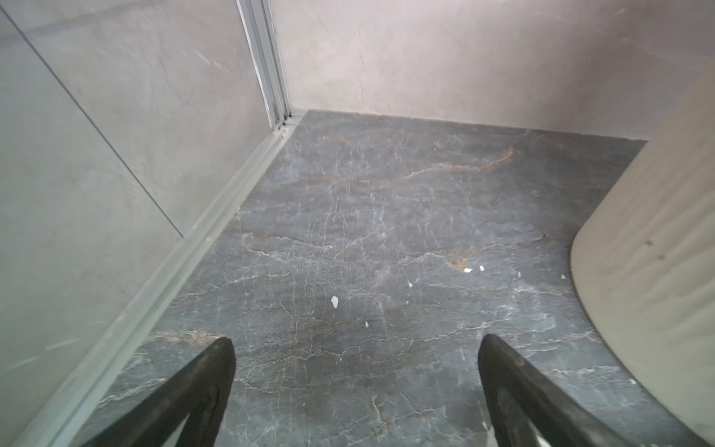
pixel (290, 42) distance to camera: 42.1 centimeters.
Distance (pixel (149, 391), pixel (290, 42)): 45.8 centimeters.
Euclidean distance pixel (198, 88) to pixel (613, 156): 57.1 centimeters.
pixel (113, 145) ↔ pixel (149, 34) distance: 11.4 centimeters.
